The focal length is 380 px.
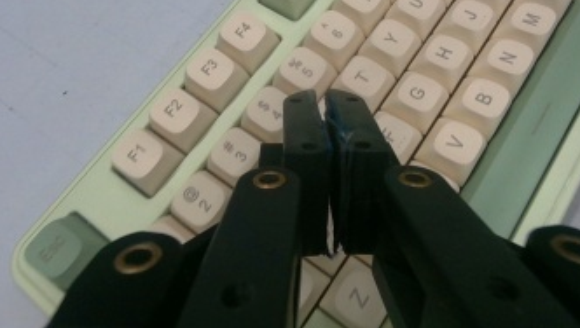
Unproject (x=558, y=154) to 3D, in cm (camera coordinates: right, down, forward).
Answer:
(8.8, -0.3, 12.1)

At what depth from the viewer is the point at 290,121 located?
97 millimetres

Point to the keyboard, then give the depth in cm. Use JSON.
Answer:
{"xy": [418, 49], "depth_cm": 13.7}

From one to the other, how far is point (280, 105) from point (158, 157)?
0.044m

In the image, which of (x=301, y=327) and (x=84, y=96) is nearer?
(x=301, y=327)

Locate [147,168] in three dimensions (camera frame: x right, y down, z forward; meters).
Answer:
(-0.046, 0.001, 0.125)

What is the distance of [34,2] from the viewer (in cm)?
21.5

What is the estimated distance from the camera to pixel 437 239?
0.202 feet

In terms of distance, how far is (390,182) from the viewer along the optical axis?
7.7 cm

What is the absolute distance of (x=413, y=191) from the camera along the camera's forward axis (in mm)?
74

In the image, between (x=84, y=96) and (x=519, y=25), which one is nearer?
(x=519, y=25)

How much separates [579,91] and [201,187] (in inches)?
5.03

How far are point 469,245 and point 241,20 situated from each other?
0.112m

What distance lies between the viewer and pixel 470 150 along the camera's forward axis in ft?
0.385

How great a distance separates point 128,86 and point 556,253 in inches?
7.14

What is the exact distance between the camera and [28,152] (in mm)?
180

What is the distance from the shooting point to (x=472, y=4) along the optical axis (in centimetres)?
13.5

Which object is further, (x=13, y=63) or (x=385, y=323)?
(x=13, y=63)
